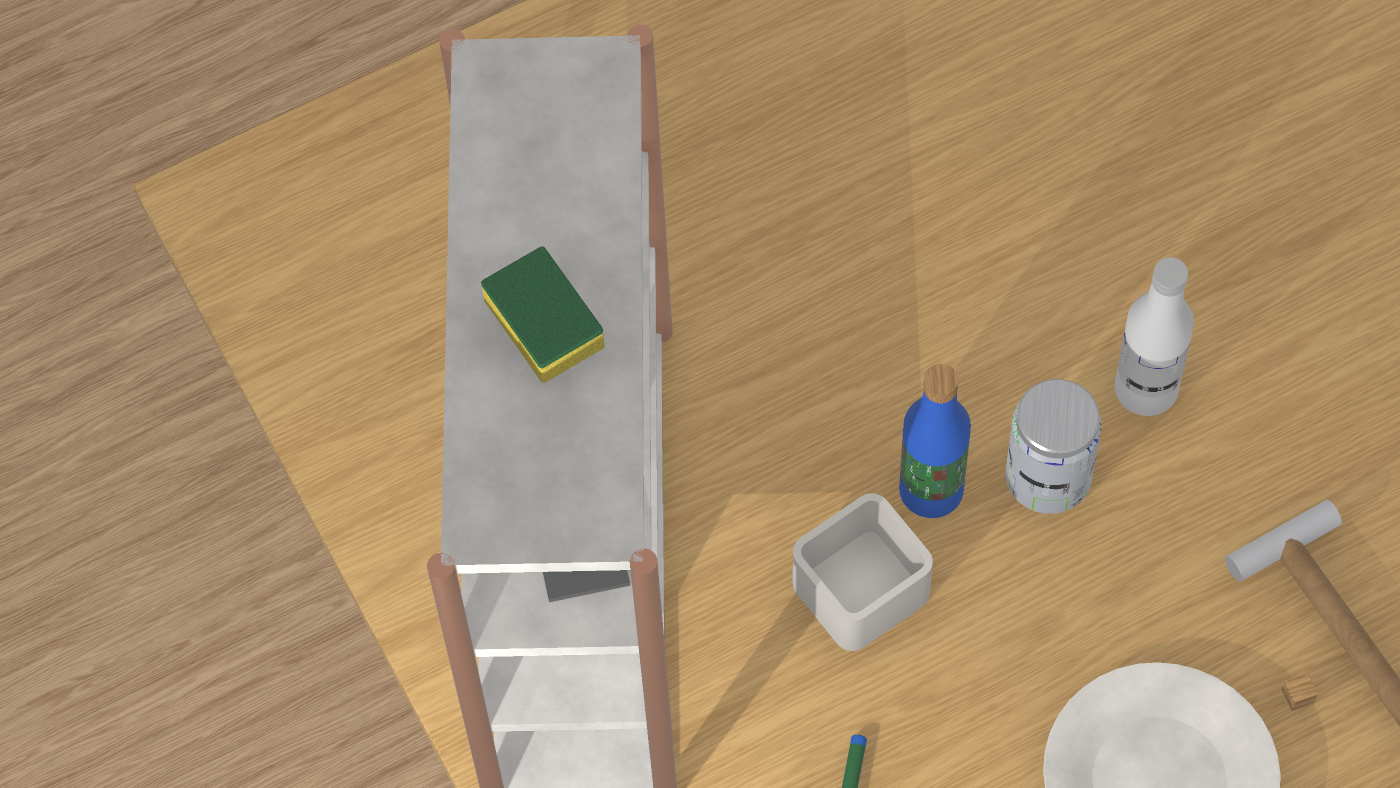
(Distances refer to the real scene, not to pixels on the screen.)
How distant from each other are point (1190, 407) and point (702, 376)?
1.504 feet

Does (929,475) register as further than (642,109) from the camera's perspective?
Yes

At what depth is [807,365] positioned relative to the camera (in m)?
3.285

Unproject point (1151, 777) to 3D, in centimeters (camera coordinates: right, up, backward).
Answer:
(40.2, -34.1, -309.5)

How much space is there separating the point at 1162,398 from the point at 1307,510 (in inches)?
6.61

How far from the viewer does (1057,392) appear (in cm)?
311.8

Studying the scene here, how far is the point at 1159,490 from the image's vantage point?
126.79 inches

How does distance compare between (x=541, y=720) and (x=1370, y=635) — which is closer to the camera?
(x=541, y=720)

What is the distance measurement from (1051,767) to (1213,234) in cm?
57.5

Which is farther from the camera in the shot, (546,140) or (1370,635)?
(1370,635)

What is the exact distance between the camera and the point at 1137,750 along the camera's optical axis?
122.30 inches

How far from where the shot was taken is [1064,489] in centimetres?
316.0

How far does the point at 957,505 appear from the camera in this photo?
3215mm

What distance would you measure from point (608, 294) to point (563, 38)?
0.780 feet

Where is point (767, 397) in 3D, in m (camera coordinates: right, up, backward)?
(0.063, -0.003, -3.271)

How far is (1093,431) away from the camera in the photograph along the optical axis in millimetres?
3101

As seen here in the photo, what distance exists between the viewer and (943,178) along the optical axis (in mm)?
3369
